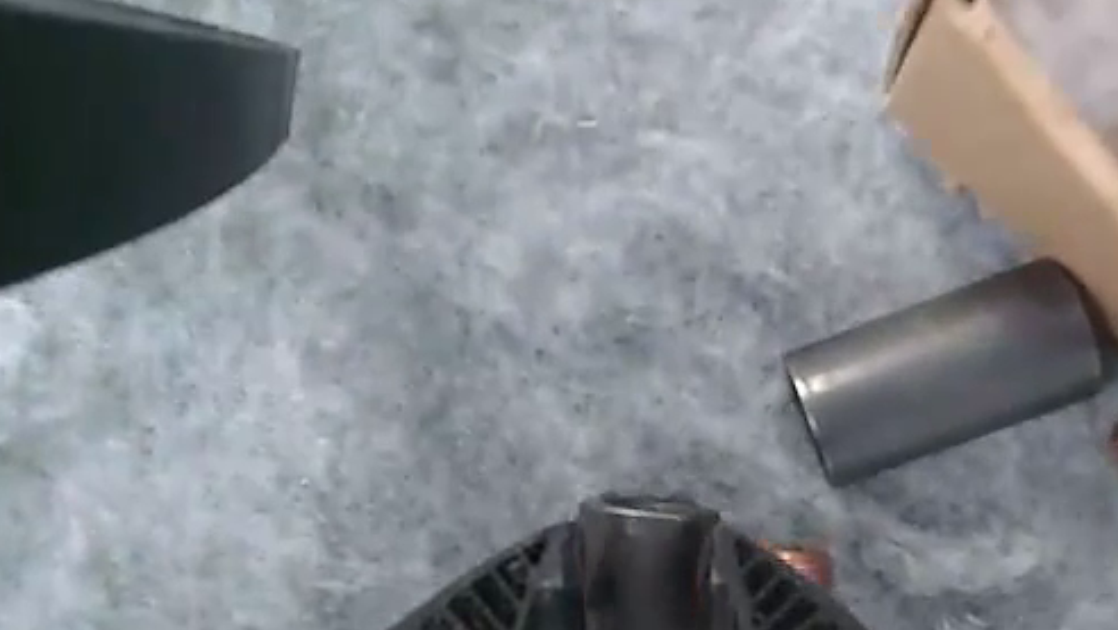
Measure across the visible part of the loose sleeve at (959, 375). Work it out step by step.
Real span ≈ 1.8 cm
Edge pixels: (932, 302), (982, 436)
Span in pixels = sqrt((982 - 932)^2 + (436 - 302)^2) = 143 px
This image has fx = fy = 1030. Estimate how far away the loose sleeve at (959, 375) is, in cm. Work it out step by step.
Distance = focal length * real span / span in pixels = 1030 * 1.8 / 143 = 13.0 cm
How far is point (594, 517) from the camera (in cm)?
12.2
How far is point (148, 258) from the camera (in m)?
0.15
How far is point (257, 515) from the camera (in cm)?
15.1
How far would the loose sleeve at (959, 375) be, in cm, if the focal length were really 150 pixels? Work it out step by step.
Distance = focal length * real span / span in pixels = 150 * 1.8 / 143 = 1.9 cm
